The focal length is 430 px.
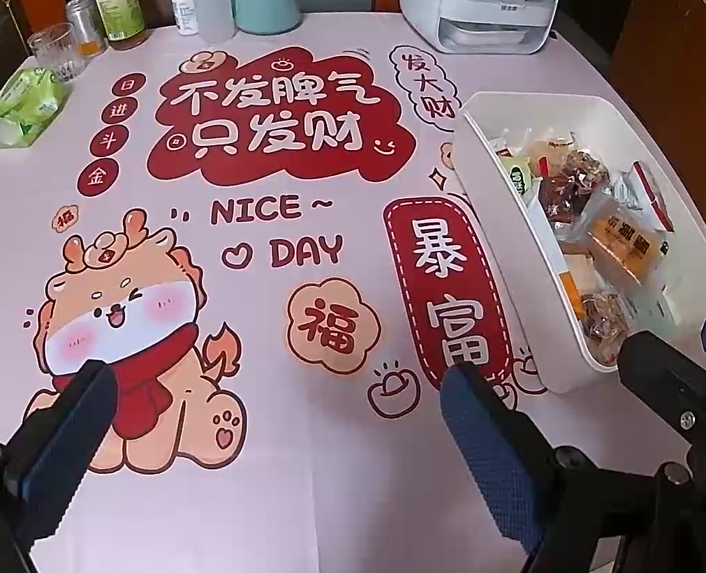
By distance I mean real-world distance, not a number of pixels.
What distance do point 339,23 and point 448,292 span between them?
536 mm

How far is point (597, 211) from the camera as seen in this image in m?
0.395

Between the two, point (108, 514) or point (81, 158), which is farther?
point (81, 158)

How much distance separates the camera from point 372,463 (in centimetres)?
31.6

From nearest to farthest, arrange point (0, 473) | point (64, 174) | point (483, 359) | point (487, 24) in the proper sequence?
point (0, 473) → point (483, 359) → point (64, 174) → point (487, 24)

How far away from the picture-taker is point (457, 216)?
445 mm

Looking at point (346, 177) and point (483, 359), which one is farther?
point (346, 177)

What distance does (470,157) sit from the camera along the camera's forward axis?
425 mm

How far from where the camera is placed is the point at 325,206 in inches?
17.16

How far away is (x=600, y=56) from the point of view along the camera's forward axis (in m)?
2.260

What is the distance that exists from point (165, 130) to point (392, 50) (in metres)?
0.379

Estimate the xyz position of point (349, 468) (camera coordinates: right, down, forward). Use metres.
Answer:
(0.002, 0.141, 0.313)

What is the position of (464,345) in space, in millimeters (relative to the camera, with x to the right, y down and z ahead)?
(101, 53, 373)

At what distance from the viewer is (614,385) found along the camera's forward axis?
363mm

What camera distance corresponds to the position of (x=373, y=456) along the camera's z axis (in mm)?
319

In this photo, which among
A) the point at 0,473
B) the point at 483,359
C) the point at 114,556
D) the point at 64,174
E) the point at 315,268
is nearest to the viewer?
the point at 0,473

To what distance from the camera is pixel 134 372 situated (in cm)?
32.8

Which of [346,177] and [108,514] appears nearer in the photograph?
[108,514]

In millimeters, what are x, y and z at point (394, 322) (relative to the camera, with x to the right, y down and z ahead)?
(37, 31, 379)

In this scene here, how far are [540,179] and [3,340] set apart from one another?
0.591m

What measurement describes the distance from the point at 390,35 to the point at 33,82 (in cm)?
58.7

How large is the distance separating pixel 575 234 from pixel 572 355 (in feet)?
0.487

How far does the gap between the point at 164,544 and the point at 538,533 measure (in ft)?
0.997
